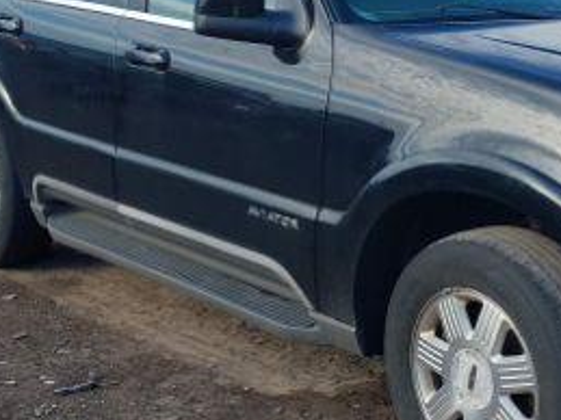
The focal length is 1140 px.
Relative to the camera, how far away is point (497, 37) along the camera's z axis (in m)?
3.46

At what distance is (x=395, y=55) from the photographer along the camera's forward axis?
133 inches

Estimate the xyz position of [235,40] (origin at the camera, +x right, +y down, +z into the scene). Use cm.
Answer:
(-15, -55, 371)

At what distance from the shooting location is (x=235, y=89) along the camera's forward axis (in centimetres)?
383

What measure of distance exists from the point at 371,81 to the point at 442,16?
0.49 metres

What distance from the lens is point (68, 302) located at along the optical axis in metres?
5.09

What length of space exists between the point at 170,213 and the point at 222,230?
32 centimetres

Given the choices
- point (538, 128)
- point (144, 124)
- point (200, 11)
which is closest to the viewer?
point (538, 128)

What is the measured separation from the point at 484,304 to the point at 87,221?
7.22 feet

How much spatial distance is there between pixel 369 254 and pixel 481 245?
486 mm

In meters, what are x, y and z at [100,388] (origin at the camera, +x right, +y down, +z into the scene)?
(-0.64, 0.64, 4.18)

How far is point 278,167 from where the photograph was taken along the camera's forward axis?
3.72 metres

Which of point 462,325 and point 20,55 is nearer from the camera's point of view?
point 462,325

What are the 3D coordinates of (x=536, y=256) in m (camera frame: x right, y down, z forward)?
(0.67, 0.12, 2.94)

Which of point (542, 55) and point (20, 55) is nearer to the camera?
point (542, 55)

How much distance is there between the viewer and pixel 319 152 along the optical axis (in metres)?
3.56

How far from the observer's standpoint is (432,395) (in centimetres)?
334

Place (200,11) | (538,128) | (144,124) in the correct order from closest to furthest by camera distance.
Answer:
(538,128)
(200,11)
(144,124)

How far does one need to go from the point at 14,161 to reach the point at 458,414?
8.55 ft

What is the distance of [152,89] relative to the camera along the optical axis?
4.19 m

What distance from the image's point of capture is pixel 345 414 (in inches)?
154

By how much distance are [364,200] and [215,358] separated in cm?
129

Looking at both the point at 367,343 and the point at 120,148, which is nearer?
the point at 367,343
